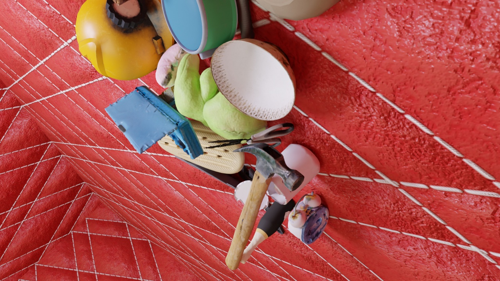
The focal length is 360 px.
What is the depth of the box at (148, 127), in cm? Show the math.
Edges: (137, 87), (194, 158)
Actual size ~ 19.1 cm
Apparent size = sqrt((194 - 137)**2 + (158 - 87)**2) = 91 px
Distance from the camera = focal length * actual size / apparent size = 360 * 19.1 / 91 = 75.6 cm
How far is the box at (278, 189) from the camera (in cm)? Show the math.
Edges: (310, 151), (267, 194)
Actual size ~ 11.8 cm
Apparent size = sqrt((310 - 267)**2 + (194 - 151)**2) = 61 px
Distance from the camera = focal length * actual size / apparent size = 360 * 11.8 / 61 = 69.6 cm
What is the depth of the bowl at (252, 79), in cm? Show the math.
Edges: (213, 77), (294, 77)
Actual size ~ 12.5 cm
Apparent size = 294 - 213 = 81 px
Distance from the camera = focal length * actual size / apparent size = 360 * 12.5 / 81 = 55.6 cm
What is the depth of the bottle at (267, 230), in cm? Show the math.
Edges: (283, 204), (242, 263)
Actual size ~ 16.3 cm
Apparent size = sqrt((283 - 242)**2 + (263 - 204)**2) = 72 px
Distance from the camera = focal length * actual size / apparent size = 360 * 16.3 / 72 = 81.5 cm
